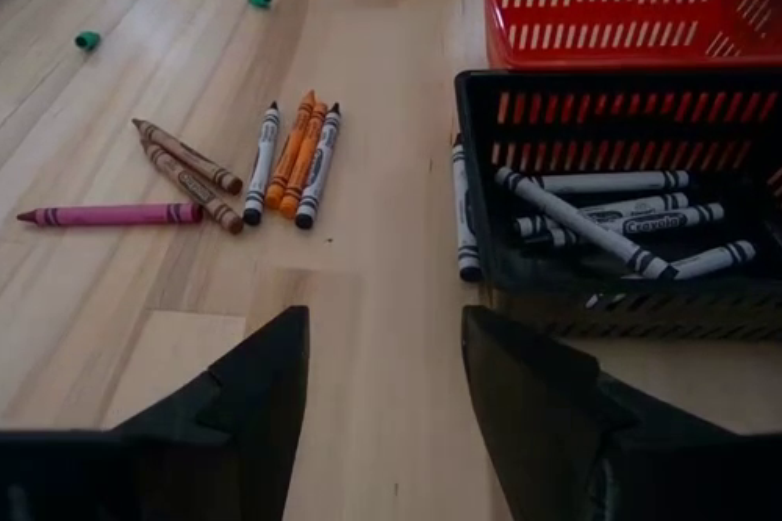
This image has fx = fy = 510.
If the gripper's lateral error is its position minus the brown crayon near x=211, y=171's, with leftward positive in the camera view, is that error negative or positive?

negative

Suppose the planner flips the frame vertically. Which side, left or right, holds the brown crayon?

left

